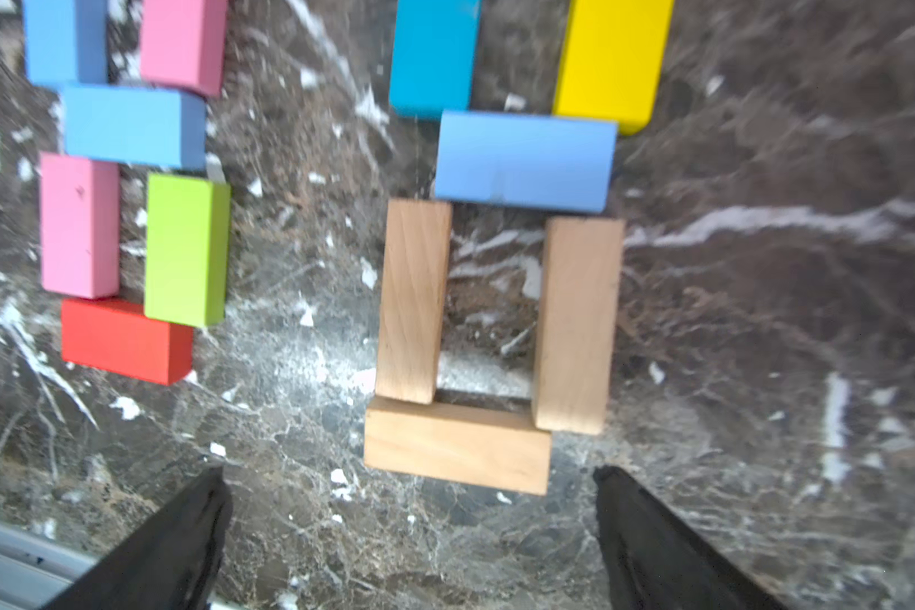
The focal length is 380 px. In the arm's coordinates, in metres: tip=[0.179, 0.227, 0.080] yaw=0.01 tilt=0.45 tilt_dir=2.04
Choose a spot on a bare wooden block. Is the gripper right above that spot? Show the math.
Bare wooden block: pixel (441, 441)
Where the gripper would land: (446, 388)
Gap right in the image ≈ 0.000 m
Gap up in the image ≈ -0.014 m
Image right, in the arm's axes = (cos(yaw), sin(yaw)) = (cos(0.01), sin(0.01)) = (1.000, 0.010)
Image up, in the arm's axes = (-sin(yaw), cos(yaw)) = (-0.010, 1.000)
Move = gap right × image right + gap up × image up = 0.000 × (1.000, 0.010) + (-0.014) × (-0.010, 1.000) = (0.000, -0.014) m
Goal = tip + move = (0.179, 0.227) + (0.000, -0.014) = (0.179, 0.213) m
Distance to move = √(0.000² + (-0.014)²) = 0.014 m
Lined up (within 0.02 m)? 0.014 < 0.02, so yes
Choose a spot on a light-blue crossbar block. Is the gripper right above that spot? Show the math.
Light-blue crossbar block: pixel (509, 159)
Where the gripper would land: (446, 388)
Gap right in the image ≈ 0.024 m
Gap up in the image ≈ 0.088 m
Image right, in the arm's axes = (cos(yaw), sin(yaw)) = (cos(0.01), sin(0.01)) = (1.000, 0.010)
Image up, in the arm's axes = (-sin(yaw), cos(yaw)) = (-0.010, 1.000)
Move = gap right × image right + gap up × image up = 0.024 × (1.000, 0.010) + 0.088 × (-0.010, 1.000) = (0.023, 0.088) m
Goal = tip + move = (0.179, 0.227) + (0.023, 0.088) = (0.202, 0.315) m
Distance to move = √(0.023² + 0.088²) = 0.091 m
Lined up (within 0.02 m)? 0.091 ≥ 0.02, so no
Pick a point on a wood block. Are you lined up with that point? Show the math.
Wood block: pixel (583, 243)
Where the gripper would land: (446, 388)
Gap right in the image ≈ 0.050 m
Gap up in the image ≈ 0.060 m
Image right, in the arm's axes = (cos(yaw), sin(yaw)) = (cos(0.01), sin(0.01)) = (1.000, 0.010)
Image up, in the arm's axes = (-sin(yaw), cos(yaw)) = (-0.010, 1.000)
Move = gap right × image right + gap up × image up = 0.050 × (1.000, 0.010) + 0.060 × (-0.010, 1.000) = (0.049, 0.060) m
Goal = tip + move = (0.179, 0.227) + (0.049, 0.060) = (0.228, 0.287) m
Distance to move = √(0.049² + 0.060²) = 0.077 m
Lined up (within 0.02 m)? 0.077 ≥ 0.02, so no
